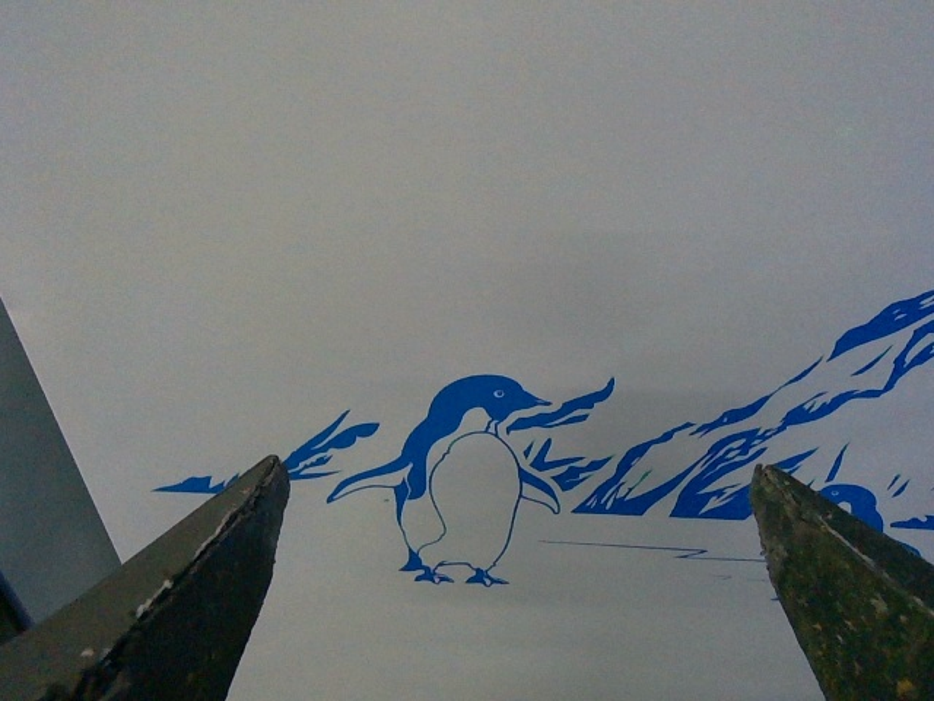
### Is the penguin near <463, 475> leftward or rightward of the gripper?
left

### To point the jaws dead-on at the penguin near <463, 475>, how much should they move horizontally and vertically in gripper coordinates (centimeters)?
left 1.0 / down 10.5

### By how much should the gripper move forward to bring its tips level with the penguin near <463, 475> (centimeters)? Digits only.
12.2

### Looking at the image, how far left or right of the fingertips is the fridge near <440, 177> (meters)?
left 0.018

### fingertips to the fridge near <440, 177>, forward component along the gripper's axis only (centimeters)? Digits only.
12.3

